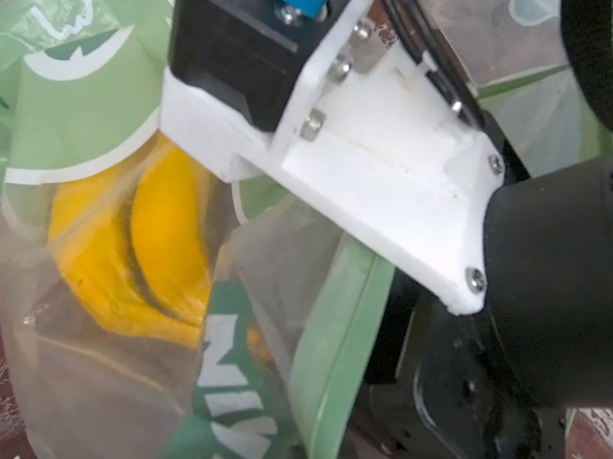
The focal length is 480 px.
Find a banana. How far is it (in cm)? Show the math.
Position in the image: (88, 234)
Opposite edges: (89, 177), (141, 336)
Apparent size = √((141 - 89)² + (336 - 177)²) = 167 px
Physical size ≈ 6.5 cm
Depth = focal length · physical size / apparent size = 480 · 6.5 / 167 = 18.7 cm
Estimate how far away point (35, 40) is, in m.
0.208
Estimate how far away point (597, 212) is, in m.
0.103
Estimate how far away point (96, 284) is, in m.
0.195
